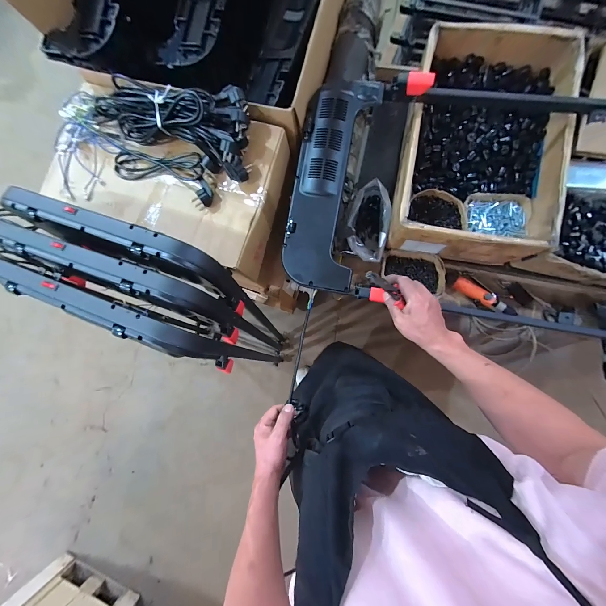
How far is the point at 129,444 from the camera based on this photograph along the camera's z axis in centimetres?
160.8

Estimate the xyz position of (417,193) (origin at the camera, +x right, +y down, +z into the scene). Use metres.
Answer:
(0.316, -0.303, 0.722)

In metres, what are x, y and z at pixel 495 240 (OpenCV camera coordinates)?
(0.434, -0.142, 0.590)

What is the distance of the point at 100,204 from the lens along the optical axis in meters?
0.634

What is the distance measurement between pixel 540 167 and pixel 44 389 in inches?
103.17

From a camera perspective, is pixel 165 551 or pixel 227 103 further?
pixel 165 551

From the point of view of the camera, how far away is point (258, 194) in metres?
0.589

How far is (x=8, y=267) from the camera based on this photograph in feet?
1.624

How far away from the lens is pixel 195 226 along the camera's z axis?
602mm

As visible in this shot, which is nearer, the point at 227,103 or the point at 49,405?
the point at 227,103

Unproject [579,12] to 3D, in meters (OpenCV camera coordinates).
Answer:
(1.481, -1.556, 1.401)

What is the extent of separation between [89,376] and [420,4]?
259.3cm

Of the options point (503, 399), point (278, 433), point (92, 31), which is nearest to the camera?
point (503, 399)

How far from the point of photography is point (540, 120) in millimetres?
682

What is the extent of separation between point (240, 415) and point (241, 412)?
0.022 metres

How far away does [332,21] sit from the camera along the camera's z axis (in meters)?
0.659

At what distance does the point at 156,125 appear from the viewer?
0.574 meters

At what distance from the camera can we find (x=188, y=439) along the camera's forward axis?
5.536 ft

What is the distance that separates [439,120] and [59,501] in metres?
2.637

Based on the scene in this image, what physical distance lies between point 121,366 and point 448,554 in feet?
6.131

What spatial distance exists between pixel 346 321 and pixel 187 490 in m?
1.464

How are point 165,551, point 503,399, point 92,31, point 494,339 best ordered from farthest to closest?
point 165,551
point 494,339
point 92,31
point 503,399

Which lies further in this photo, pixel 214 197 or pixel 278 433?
pixel 214 197
